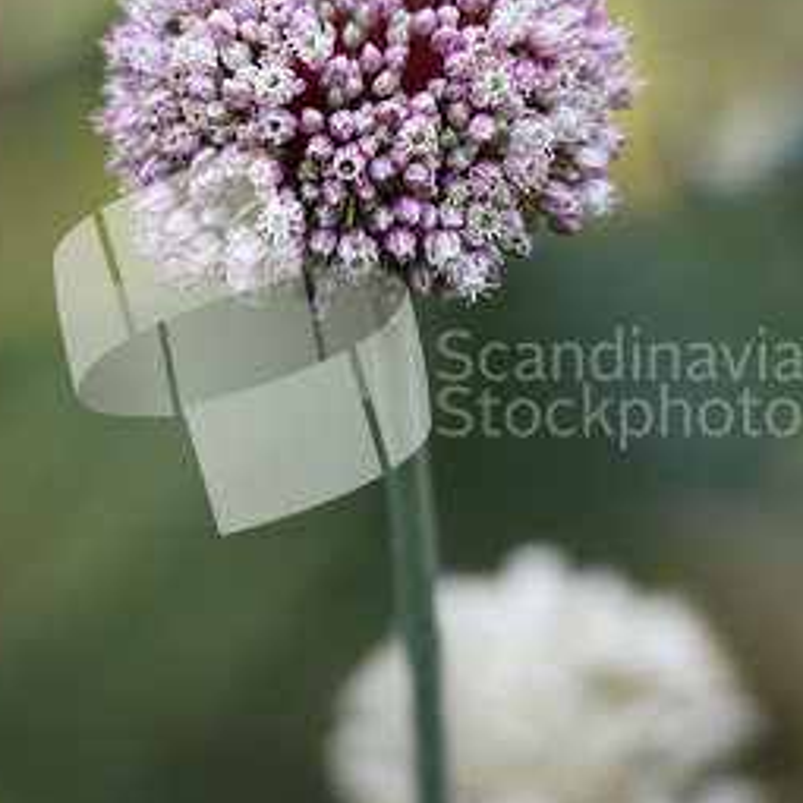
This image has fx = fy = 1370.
* **the flower head dome seen at (363,70) vs the white flower in background seen at (552,744) closest:** flower head dome
* **the flower head dome seen at (363,70) to the white flower in background seen at (552,744) straight line (cm):** 15
